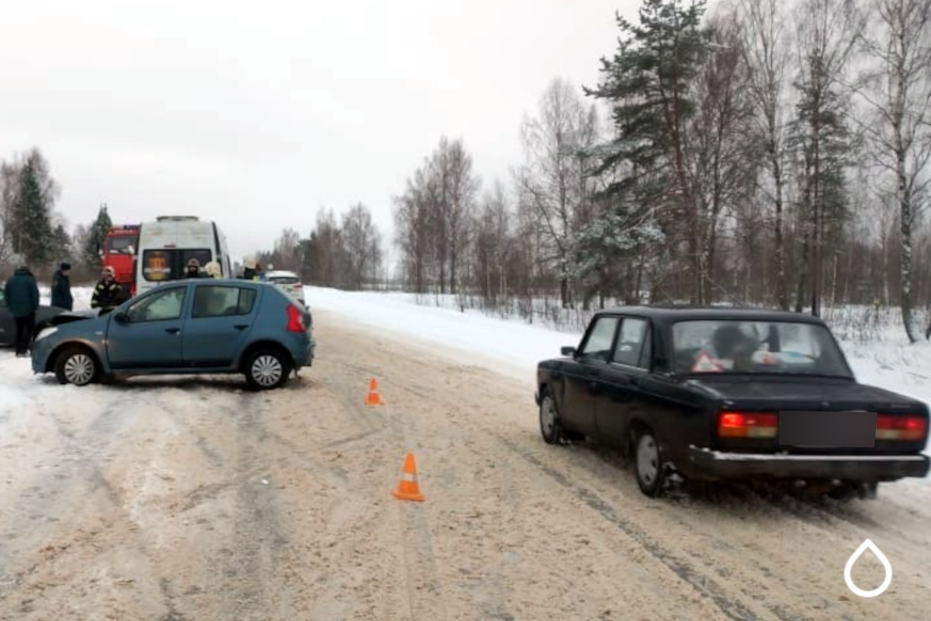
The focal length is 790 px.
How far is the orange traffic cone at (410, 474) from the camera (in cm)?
619.1
